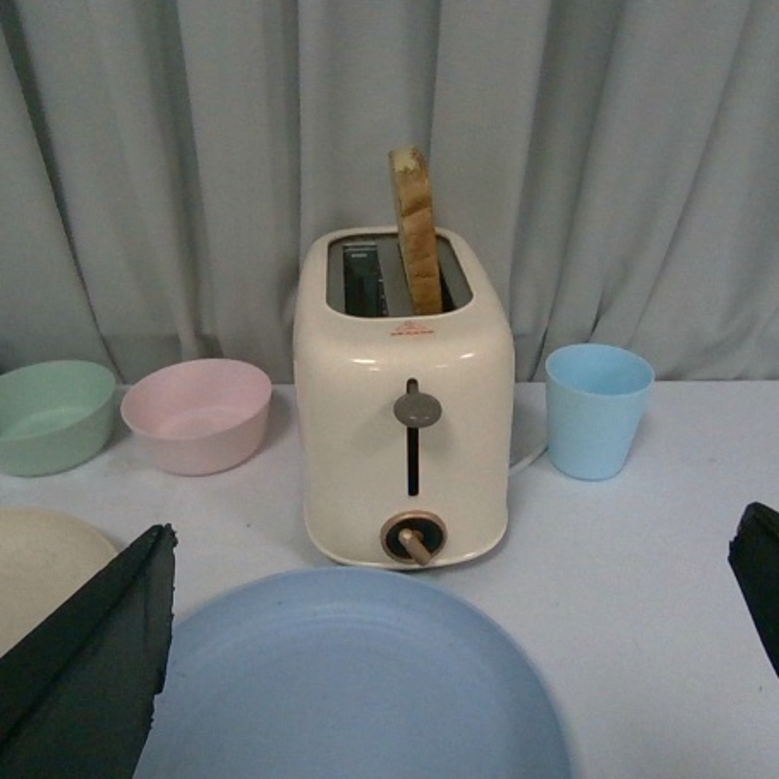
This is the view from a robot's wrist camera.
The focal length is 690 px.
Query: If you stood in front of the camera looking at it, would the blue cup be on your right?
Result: no
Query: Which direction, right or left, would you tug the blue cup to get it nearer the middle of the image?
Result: left
